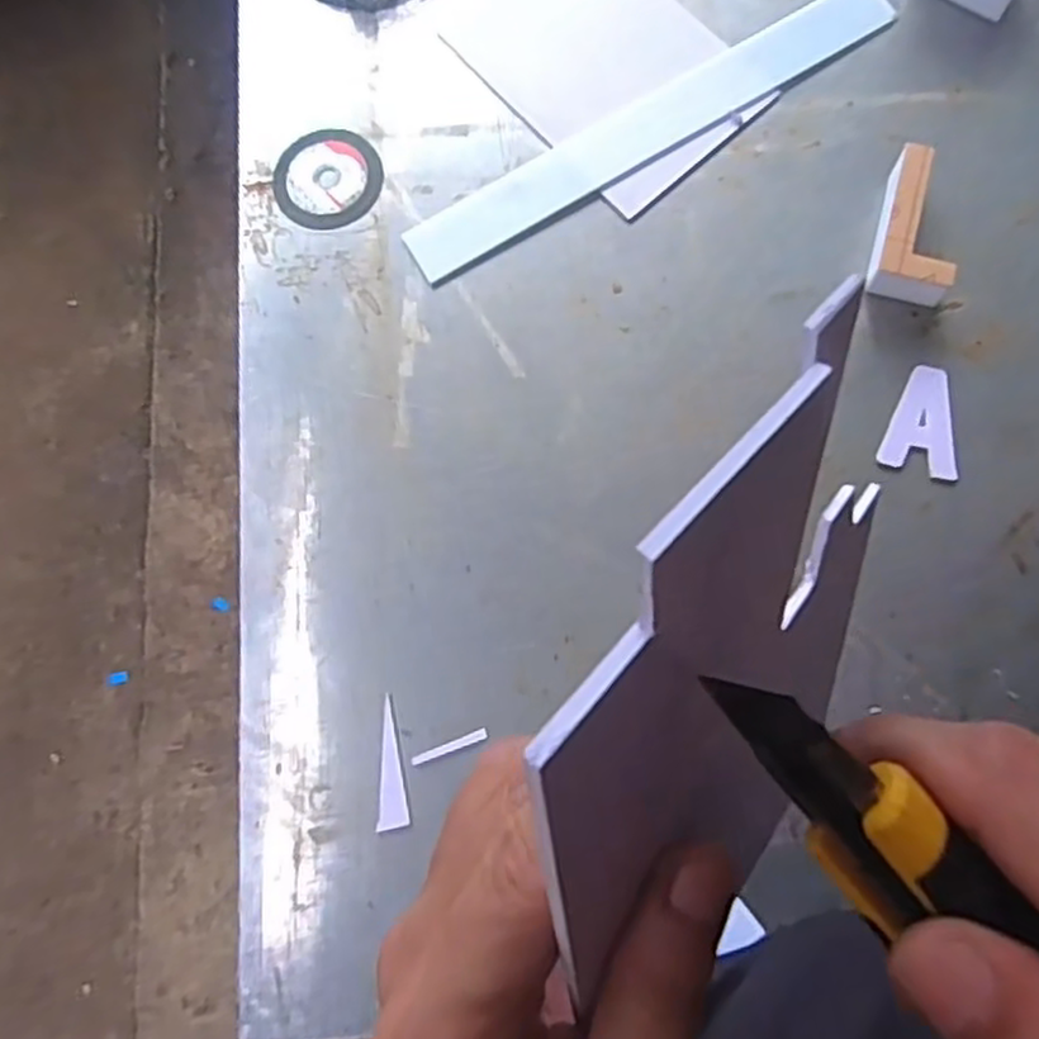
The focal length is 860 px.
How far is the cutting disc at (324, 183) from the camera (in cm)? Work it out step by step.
Opposite edges: (271, 180), (384, 180)
Actual span ≈ 9.3 cm
Span in the image = 384 − 271 = 113 px
Distance = focal length × actual span / span in the image = 860 × 9.3 / 113 = 70.8 cm
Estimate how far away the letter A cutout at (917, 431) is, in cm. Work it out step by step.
Opposite edges: (931, 367), (931, 480)
Actual span ≈ 8.4 cm
Span in the image = 480 − 367 = 113 px
Distance = focal length × actual span / span in the image = 860 × 8.4 / 113 = 63.9 cm
